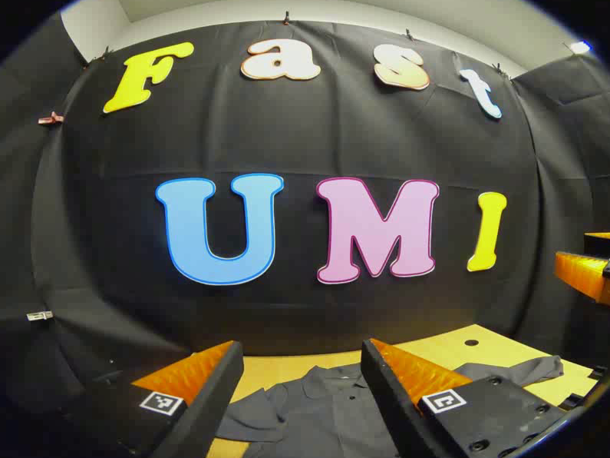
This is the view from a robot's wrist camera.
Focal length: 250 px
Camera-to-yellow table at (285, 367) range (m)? 0.621m.
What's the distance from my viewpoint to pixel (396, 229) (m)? 0.624m.
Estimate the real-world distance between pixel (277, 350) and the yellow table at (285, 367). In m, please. 0.071m.
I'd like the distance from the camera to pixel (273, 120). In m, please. 0.589m.
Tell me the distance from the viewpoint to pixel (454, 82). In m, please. 0.626m.
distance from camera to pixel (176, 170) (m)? 0.563m.
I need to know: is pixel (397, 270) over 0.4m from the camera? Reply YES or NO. YES.
